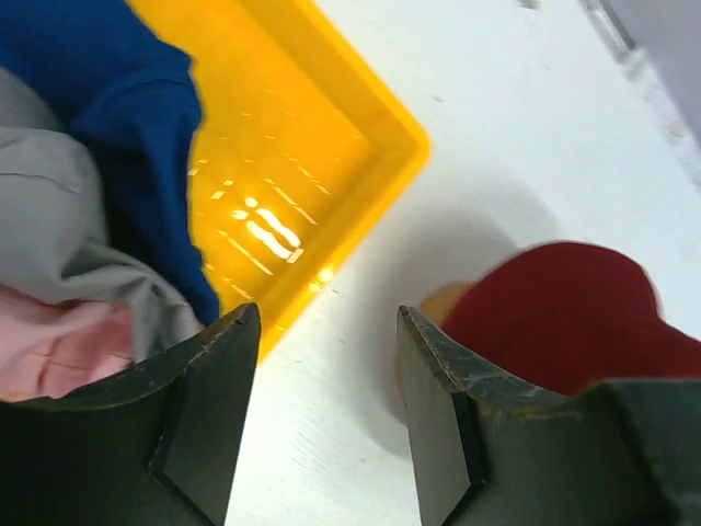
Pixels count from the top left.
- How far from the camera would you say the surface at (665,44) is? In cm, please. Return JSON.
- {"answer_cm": 48.3}
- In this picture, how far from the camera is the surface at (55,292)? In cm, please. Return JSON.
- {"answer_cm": 19.1}
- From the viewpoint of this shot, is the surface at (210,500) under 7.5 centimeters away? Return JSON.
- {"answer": false}
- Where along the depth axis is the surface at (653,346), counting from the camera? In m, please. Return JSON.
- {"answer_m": 0.243}
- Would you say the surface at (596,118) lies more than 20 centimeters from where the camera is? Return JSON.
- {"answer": true}
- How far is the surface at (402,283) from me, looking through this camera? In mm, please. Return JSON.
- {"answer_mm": 413}
